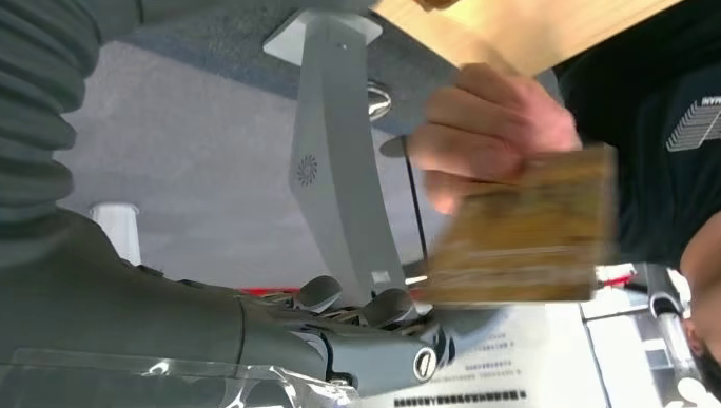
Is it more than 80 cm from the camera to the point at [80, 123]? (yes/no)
yes
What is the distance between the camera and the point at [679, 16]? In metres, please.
Approximately 0.659 m.
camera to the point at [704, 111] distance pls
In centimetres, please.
68.4 cm, roughly.
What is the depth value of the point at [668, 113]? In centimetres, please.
That's 68.8 cm.
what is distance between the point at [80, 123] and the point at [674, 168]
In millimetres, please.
About 2054 mm.
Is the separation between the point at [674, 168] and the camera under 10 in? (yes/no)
no
